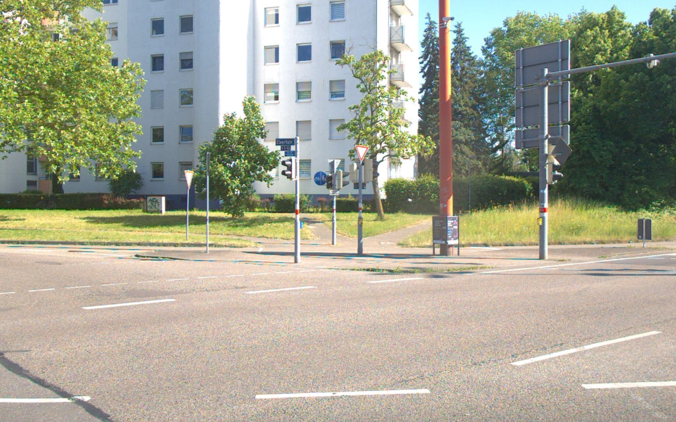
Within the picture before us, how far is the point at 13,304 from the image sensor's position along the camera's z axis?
11.8 metres

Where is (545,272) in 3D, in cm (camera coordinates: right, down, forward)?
(511, 144, 1676)

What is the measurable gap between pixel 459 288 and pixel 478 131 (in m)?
60.1

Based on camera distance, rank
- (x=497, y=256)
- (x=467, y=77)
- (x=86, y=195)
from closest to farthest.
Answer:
1. (x=497, y=256)
2. (x=86, y=195)
3. (x=467, y=77)

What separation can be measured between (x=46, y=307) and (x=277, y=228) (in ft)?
79.5

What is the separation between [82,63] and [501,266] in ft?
77.3

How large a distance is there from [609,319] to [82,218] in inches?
1529

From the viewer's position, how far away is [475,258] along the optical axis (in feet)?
69.1

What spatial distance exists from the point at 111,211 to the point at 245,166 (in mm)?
17630

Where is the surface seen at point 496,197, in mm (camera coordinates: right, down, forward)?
(11148, -891, 47949)

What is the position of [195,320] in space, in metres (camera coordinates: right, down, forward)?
(-2.02, 1.49, 9.76)

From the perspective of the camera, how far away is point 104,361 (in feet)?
24.1

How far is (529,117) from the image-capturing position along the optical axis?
2207 cm

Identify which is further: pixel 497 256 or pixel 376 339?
pixel 497 256

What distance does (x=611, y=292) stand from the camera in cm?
1263

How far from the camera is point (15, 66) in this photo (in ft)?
102

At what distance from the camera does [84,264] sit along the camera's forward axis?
19.1 m

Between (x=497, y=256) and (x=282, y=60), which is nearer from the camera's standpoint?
(x=497, y=256)

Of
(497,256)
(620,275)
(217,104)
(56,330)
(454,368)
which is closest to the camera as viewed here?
(454,368)

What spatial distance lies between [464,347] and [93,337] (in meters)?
4.71

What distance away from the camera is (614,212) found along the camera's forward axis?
3731cm

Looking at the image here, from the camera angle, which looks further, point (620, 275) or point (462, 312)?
point (620, 275)

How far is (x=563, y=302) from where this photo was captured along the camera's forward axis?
1129 centimetres
